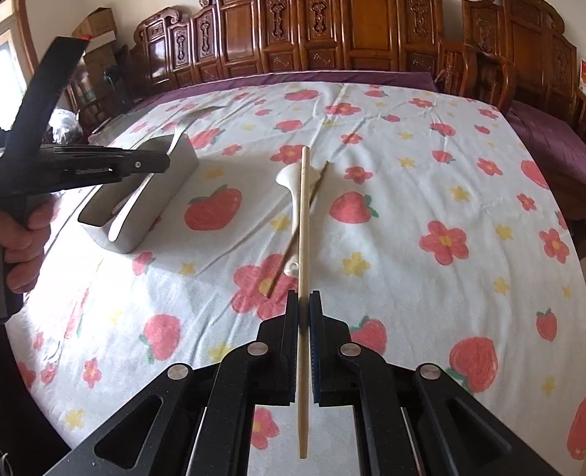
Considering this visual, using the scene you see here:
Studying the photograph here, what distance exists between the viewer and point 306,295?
0.398 ft

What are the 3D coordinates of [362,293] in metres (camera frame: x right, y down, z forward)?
(0.059, 0.048, 0.210)

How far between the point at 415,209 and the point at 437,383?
0.234 metres

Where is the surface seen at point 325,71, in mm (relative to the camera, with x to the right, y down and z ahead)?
(144, -780, 1002)

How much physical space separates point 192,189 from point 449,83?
91.0 centimetres

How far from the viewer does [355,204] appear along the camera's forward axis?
27.7cm

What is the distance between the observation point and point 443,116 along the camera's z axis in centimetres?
39.8

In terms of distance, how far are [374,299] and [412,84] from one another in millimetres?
975

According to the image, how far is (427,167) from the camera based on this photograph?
0.995 feet

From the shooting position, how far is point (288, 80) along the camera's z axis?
0.973 meters

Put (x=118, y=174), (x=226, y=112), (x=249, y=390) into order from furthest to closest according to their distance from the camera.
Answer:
(x=226, y=112)
(x=118, y=174)
(x=249, y=390)

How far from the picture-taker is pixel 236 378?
6.6 centimetres

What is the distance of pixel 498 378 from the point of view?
0.133 m

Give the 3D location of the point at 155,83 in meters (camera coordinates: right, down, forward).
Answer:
(-1.035, -1.138, 1.434)

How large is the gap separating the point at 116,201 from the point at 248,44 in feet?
4.073

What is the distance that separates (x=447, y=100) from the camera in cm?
45.0

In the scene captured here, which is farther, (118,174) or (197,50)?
(197,50)

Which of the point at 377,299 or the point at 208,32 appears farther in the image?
the point at 208,32

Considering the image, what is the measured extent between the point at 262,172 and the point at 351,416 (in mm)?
308

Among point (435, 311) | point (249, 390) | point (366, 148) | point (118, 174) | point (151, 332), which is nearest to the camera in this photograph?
point (249, 390)

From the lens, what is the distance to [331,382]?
0.225ft

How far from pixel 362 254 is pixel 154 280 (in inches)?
8.84

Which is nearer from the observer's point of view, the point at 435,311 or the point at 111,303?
the point at 435,311
